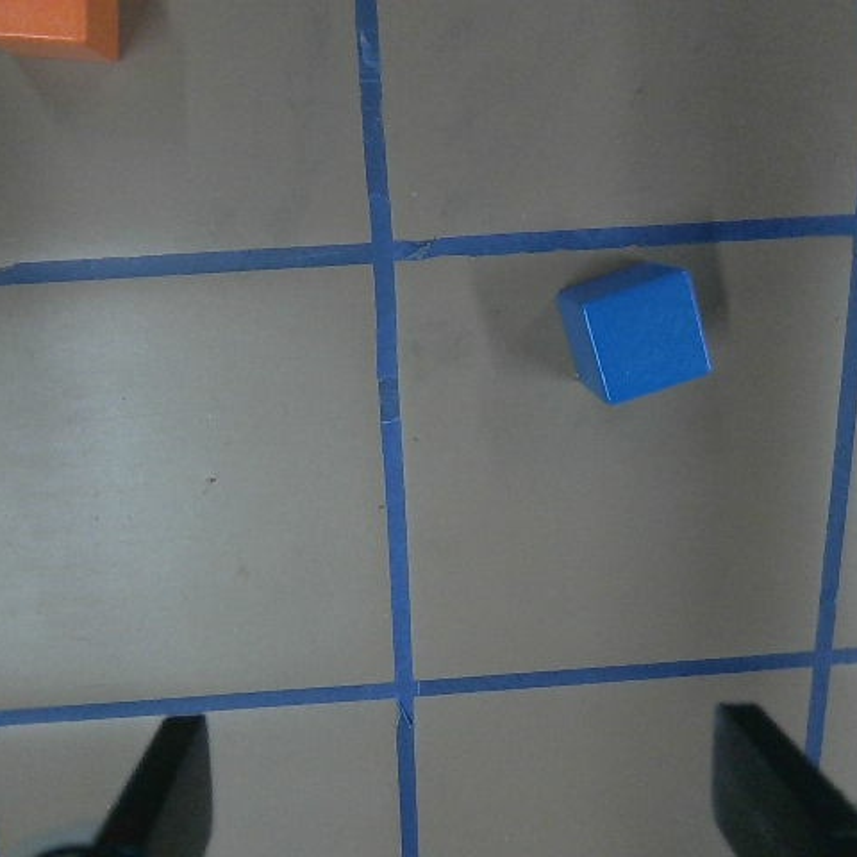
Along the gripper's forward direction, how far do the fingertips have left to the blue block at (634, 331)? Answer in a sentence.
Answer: The forward offset of the blue block at (634, 331) from the gripper's fingertips along the gripper's pointing direction is 21 centimetres.
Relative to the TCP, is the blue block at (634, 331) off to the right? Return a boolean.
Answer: True
